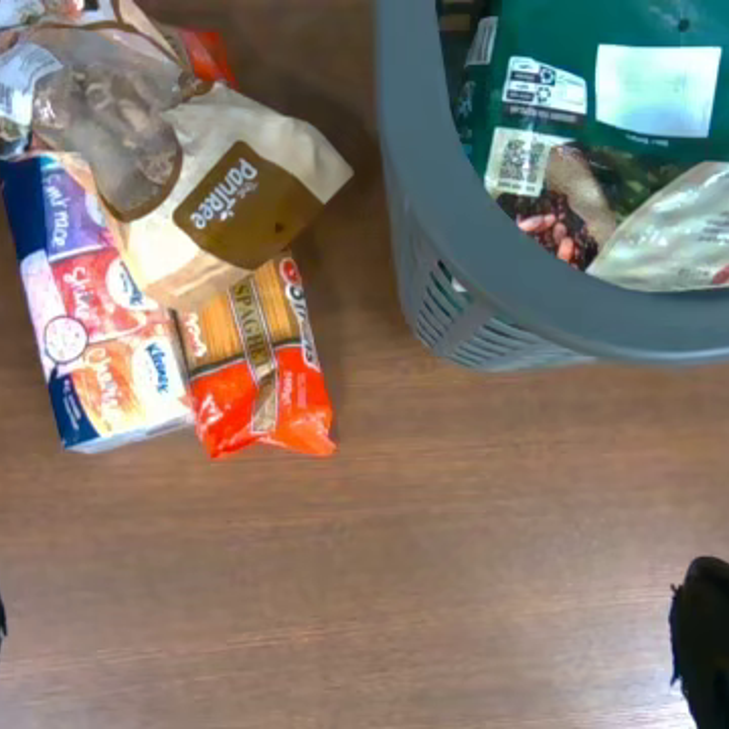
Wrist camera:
**Question:** Say whether the teal packet at (642, 102) is left of the gripper.
**Answer:** no

**Question:** Camera-to-teal packet at (642, 102) range? No need to be exact. Don't use digits.
**Answer:** thirteen inches

**Question:** Up or down from the gripper's aim in the wrist cam: how far to the teal packet at (642, 102)? No need to be exact. Don't use digits.
**Answer:** two inches up

